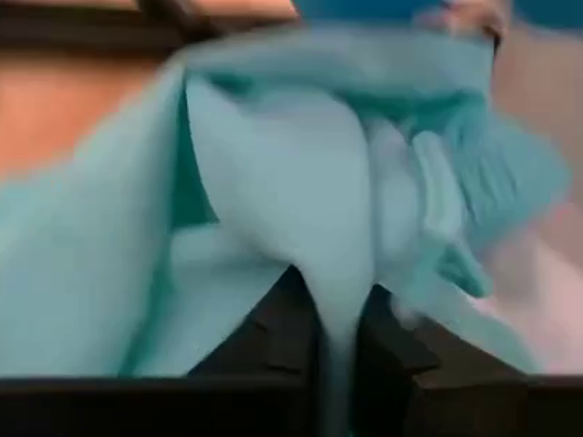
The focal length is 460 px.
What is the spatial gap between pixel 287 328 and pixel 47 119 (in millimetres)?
374

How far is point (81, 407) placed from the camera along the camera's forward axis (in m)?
0.033

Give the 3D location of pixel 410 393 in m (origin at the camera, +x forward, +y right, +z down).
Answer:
(0.059, 0.015, 0.022)

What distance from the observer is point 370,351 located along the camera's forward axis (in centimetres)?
7.3

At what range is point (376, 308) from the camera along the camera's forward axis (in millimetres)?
78

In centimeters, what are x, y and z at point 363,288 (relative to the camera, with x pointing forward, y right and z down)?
(8.7, 1.3, 1.3)

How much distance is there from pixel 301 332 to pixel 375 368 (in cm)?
1.3

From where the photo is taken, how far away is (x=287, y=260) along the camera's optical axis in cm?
9.2

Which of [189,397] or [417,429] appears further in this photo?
[417,429]

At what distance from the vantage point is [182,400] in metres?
0.034

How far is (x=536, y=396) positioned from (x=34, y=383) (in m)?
0.039

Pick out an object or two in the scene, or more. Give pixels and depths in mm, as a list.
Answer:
- mint-green garment (338, 257): 88 mm

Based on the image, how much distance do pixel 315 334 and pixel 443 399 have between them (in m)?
0.027

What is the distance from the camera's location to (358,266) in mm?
88

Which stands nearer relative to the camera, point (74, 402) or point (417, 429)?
point (74, 402)

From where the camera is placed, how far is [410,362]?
0.203 feet

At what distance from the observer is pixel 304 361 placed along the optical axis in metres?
0.062
